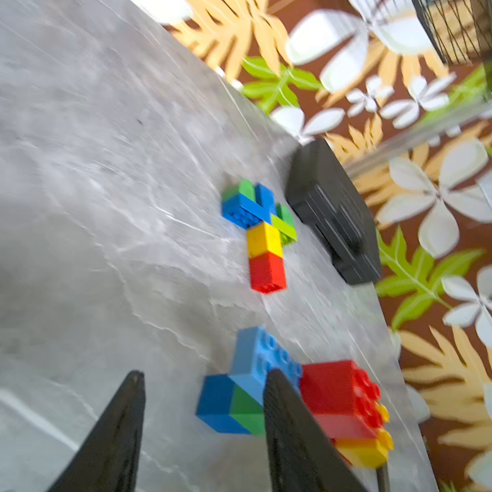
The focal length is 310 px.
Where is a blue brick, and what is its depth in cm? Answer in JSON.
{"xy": [259, 355], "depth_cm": 19.4}
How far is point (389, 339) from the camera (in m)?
0.665
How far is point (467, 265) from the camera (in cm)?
65.5
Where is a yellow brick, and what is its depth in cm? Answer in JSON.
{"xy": [262, 235], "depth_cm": 39.4}
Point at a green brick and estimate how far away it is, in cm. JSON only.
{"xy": [247, 410], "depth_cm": 23.0}
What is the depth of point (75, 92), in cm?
29.4
